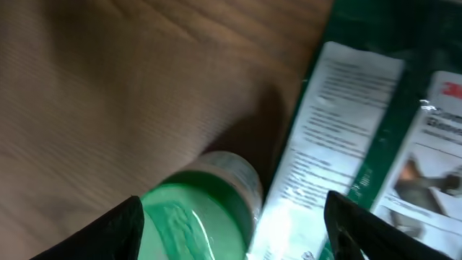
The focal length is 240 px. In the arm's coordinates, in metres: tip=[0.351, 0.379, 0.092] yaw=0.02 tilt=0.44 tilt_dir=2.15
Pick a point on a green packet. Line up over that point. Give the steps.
Green packet: pixel (374, 139)
Spot straight below the gripper: (249, 181)
Gap right in the picture ≈ 0.078 m
Gap up in the picture ≈ 0.025 m
Picture right, in the arm's axes = (cos(yaw), sin(yaw)) = (cos(0.02), sin(0.02)) = (1.000, 0.020)
Picture up, in the arm's axes = (-sin(yaw), cos(yaw)) = (-0.020, 1.000)
Move = gap right × picture right + gap up × picture up = 0.078 × (1.000, 0.020) + 0.025 × (-0.020, 1.000) = (0.077, 0.027) m
New position = tip + move = (0.351, 0.379) + (0.077, 0.027) = (0.428, 0.406) m
Length of the move = √(0.077² + 0.027²) = 0.082 m
Already lined up (within 0.02 m)? 0.082 ≥ 0.02, so no
